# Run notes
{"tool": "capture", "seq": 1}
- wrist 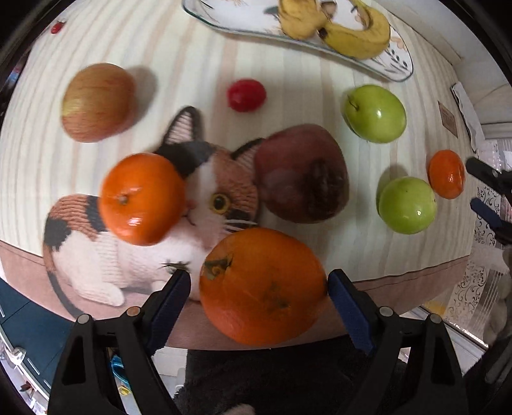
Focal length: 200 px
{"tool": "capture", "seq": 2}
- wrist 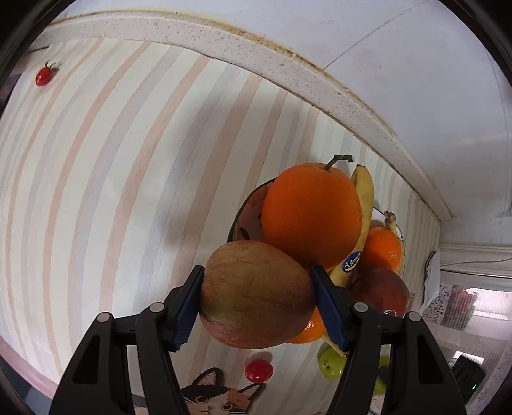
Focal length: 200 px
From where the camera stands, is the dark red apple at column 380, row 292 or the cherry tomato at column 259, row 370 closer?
The dark red apple.
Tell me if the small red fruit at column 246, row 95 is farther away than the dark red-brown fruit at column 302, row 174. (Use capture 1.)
Yep.
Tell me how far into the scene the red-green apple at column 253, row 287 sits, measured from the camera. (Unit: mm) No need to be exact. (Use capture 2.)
82 mm.
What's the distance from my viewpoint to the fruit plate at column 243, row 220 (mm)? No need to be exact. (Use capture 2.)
146 mm.
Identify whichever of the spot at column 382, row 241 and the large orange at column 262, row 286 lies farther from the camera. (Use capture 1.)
The spot at column 382, row 241.
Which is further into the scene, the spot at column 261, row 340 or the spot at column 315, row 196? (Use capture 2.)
The spot at column 315, row 196.
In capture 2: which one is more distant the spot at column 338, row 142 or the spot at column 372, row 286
The spot at column 338, row 142.
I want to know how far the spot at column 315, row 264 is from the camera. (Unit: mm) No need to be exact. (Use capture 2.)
117 mm.
